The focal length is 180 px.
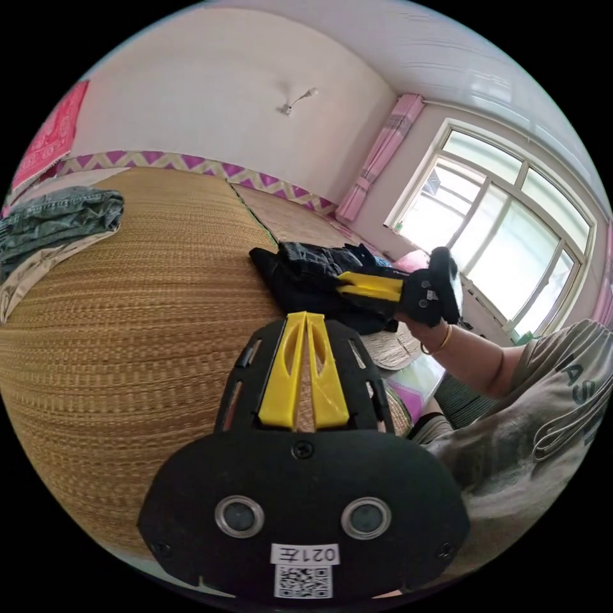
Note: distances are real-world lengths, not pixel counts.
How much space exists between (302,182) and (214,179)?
1104 mm

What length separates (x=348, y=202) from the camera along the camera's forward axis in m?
2.070

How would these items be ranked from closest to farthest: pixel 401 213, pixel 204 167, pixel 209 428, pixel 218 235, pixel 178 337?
pixel 209 428, pixel 178 337, pixel 218 235, pixel 204 167, pixel 401 213

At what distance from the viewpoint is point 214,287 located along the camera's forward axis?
1.017ft

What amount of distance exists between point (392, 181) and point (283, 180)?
52.65 inches

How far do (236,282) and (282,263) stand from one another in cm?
10.3

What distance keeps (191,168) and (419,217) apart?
2.530m

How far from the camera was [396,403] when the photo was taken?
0.304 metres

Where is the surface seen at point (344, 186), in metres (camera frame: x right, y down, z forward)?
(0.515, -1.739, 2.153)

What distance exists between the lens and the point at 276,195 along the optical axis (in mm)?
1862

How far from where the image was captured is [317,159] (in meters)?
1.733

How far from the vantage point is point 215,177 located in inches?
52.35

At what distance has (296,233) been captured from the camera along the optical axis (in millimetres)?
871

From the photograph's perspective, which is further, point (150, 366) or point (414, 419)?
point (414, 419)

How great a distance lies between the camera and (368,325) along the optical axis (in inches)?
16.22

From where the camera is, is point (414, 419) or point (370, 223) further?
point (370, 223)

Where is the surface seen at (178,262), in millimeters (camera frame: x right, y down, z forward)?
(-269, -101, 310)

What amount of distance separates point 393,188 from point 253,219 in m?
1.991

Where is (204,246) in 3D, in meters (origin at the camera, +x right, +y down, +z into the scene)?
(-0.258, -0.159, 0.389)

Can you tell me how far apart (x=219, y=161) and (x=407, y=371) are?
222.3 cm

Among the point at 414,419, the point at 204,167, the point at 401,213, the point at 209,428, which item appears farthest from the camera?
the point at 401,213

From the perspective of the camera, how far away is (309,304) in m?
0.327

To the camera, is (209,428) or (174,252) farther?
(174,252)
